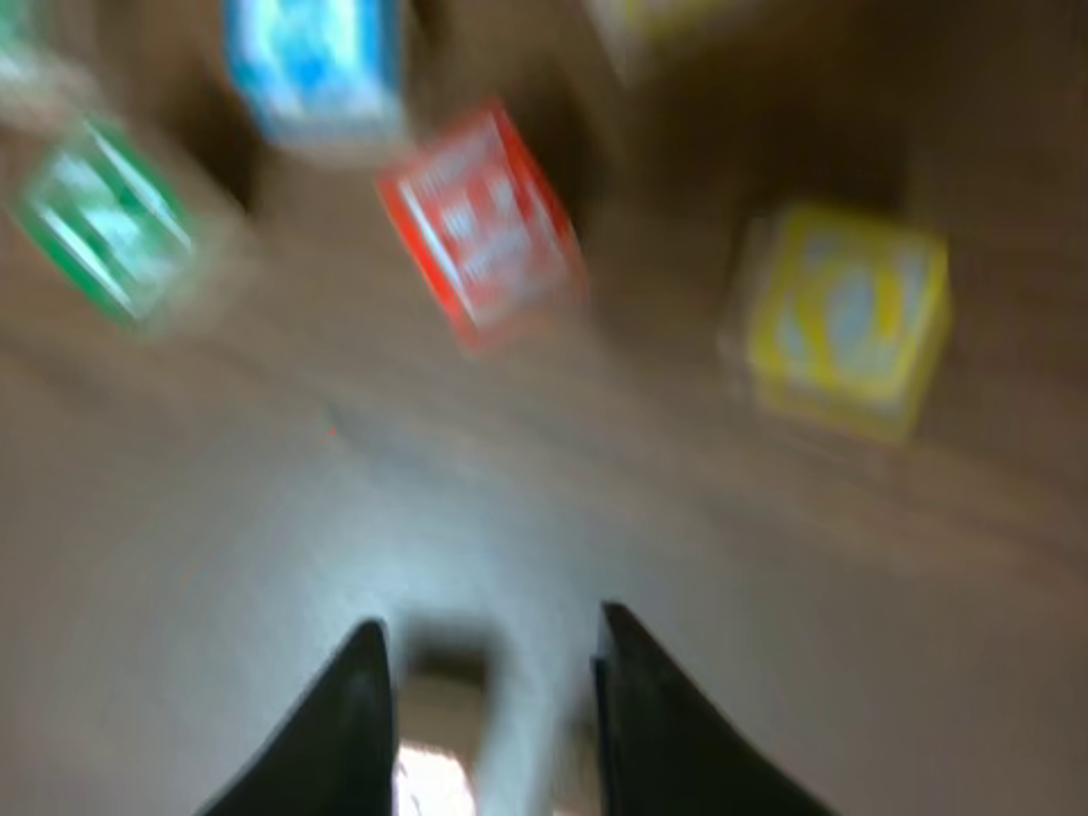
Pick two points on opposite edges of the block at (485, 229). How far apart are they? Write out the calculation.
Actual size ≈ 2.9 cm
Endpoints: (420, 267), (552, 191)
Size in pixels = √((552 − 420)² + (267 − 191)²) = 152 px
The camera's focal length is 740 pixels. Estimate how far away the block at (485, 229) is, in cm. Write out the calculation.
Distance from the camera = focal length × actual size / size in pixels = 740 × 2.9 / 152 = 14.1 cm
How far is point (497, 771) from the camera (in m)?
0.19
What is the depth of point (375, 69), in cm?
14.0
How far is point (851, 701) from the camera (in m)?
0.18
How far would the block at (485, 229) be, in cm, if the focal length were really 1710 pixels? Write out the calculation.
Distance from the camera = focal length × actual size / size in pixels = 1710 × 2.9 / 152 = 32.6 cm
